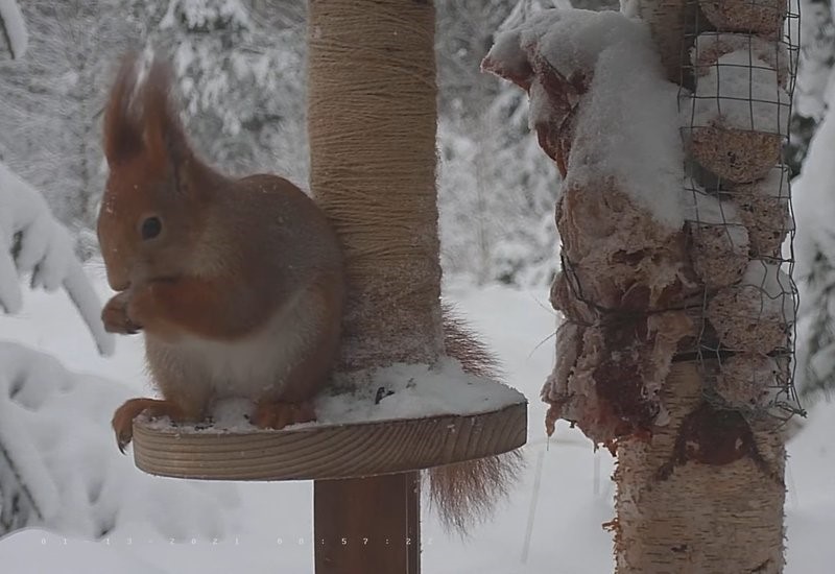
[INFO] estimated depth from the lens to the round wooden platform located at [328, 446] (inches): 38
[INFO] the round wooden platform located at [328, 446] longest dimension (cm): 23
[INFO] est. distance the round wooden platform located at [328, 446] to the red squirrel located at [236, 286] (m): 0.11
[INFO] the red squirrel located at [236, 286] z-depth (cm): 97
